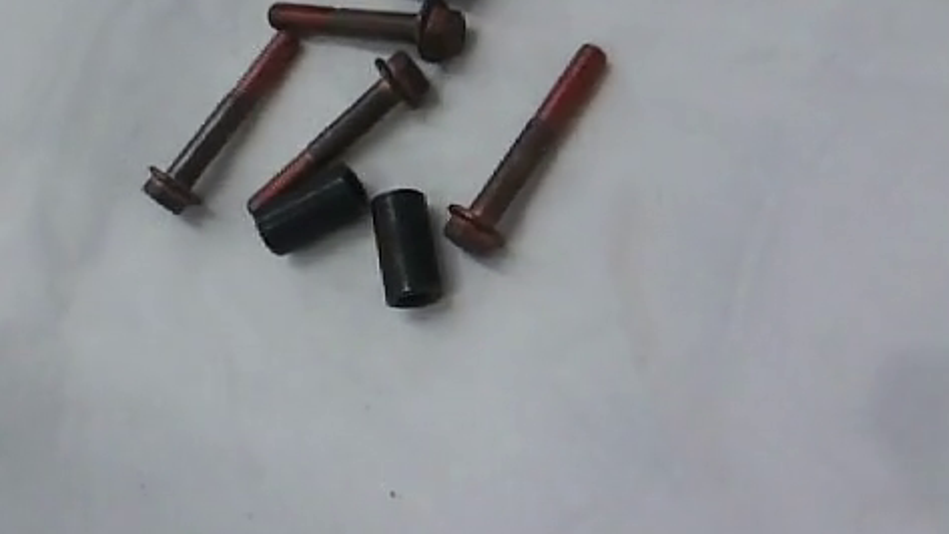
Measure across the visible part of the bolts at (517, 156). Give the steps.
True size ≈ 7.2 cm
Endpoints: (462, 247), (586, 45)
Size in pixels = √((586 − 462)² + (247 − 45)²) = 237 px
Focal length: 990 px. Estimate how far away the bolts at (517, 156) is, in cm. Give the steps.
Depth = focal length × true size ÷ size in pixels = 990 × 7.2 ÷ 237 = 30.1 cm
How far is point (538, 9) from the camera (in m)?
0.315
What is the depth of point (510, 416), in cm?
29.2
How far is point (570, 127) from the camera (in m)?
0.303
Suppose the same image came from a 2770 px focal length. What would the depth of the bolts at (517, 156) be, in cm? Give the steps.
Depth = focal length × true size ÷ size in pixels = 2770 × 7.2 ÷ 237 = 84.2 cm
